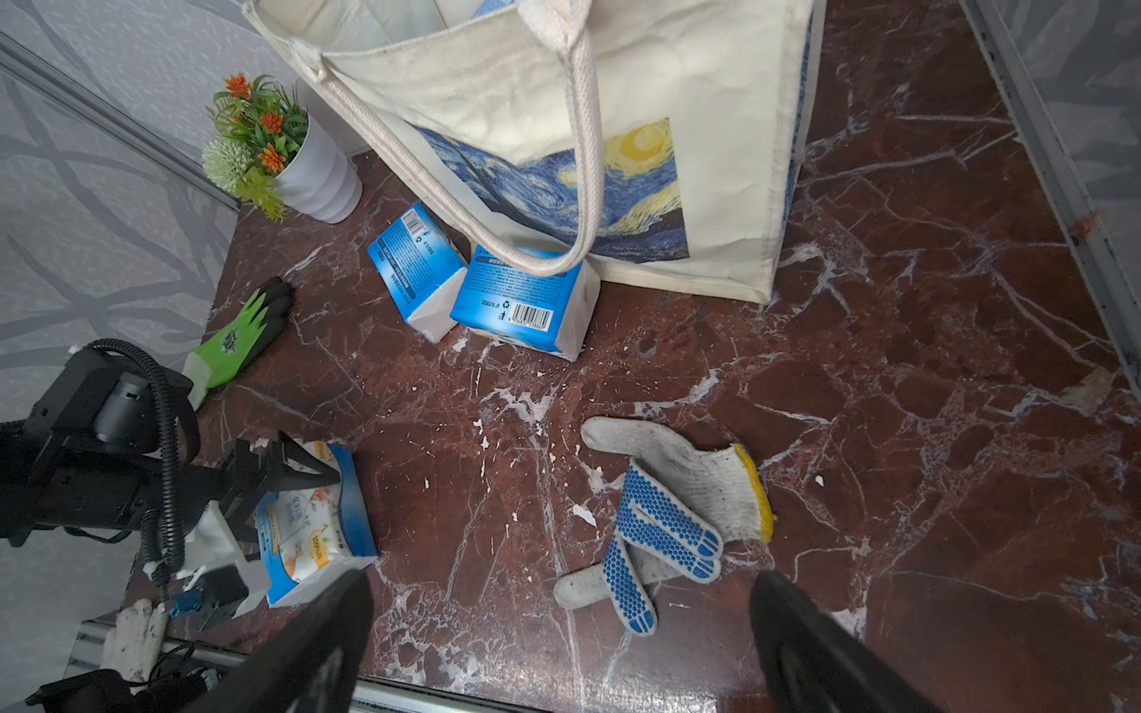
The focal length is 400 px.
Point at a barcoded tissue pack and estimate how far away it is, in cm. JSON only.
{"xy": [529, 310], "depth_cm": 39.1}
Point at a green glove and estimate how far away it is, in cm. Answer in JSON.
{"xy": [216, 362], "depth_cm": 64.6}
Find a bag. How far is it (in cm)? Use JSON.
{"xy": [449, 87], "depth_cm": 20.8}
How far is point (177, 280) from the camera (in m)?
0.75
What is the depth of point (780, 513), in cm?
33.2
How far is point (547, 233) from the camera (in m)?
0.38
